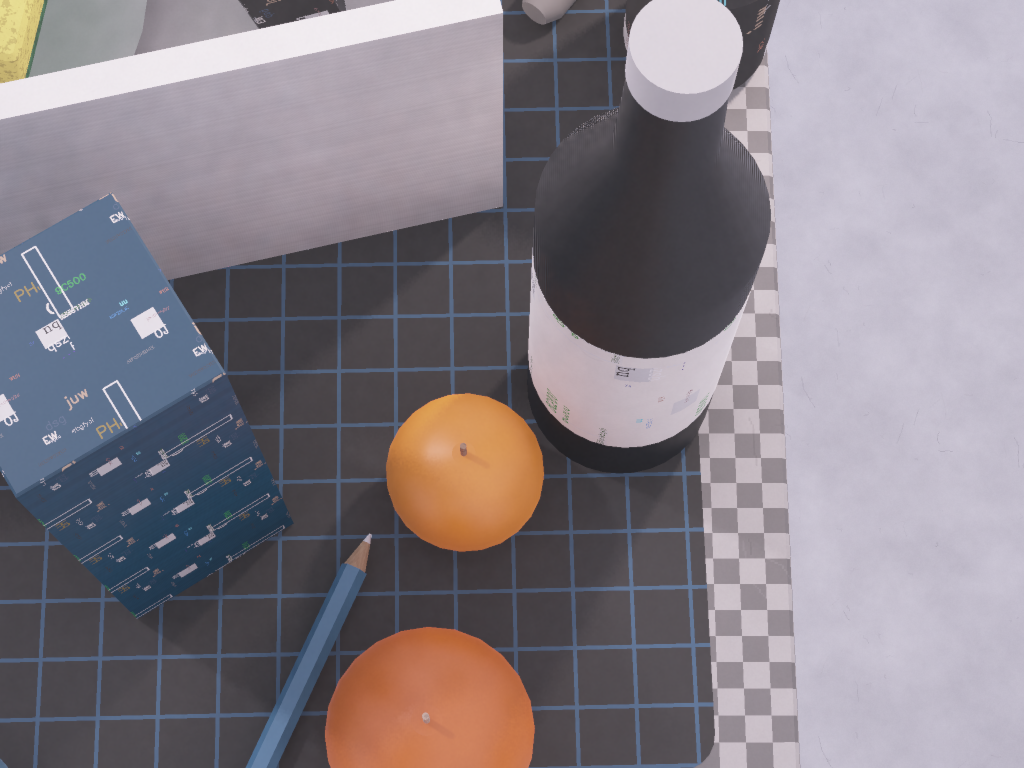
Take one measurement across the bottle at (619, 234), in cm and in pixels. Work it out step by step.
True size ≈ 7.4 cm
Edge pixels: (534, 230), (767, 241)
Size in the image = √((767 - 534)² + (241 - 230)²) = 233 px
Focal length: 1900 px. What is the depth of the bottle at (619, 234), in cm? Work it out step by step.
Distance = focal length · true size / size in the image = 1900 · 7.4 / 233 = 60.3 cm
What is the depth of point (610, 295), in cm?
59.4
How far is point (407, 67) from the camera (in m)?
0.67
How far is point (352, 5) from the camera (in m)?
0.84
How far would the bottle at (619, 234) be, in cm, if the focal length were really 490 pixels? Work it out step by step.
Distance = focal length · true size / size in the image = 490 · 7.4 / 233 = 15.6 cm
